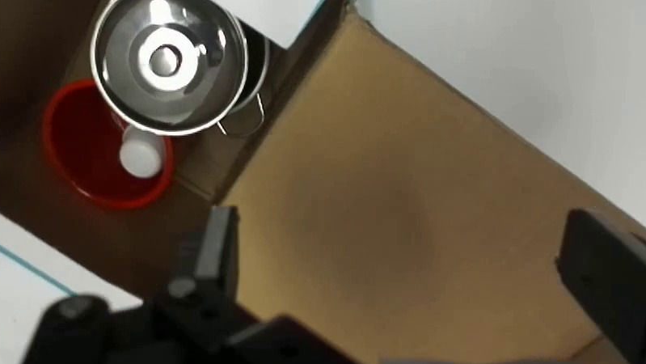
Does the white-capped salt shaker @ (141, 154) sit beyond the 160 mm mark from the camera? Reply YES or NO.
YES
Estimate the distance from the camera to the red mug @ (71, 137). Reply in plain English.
The z-distance from the camera to the red mug @ (71, 137) is 396 mm.
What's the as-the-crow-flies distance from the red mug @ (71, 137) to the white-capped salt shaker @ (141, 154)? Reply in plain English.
The red mug @ (71, 137) and the white-capped salt shaker @ (141, 154) sit about 53 mm from each other.
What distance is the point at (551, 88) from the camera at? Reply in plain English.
The range from the camera to the point at (551, 88) is 409 mm.
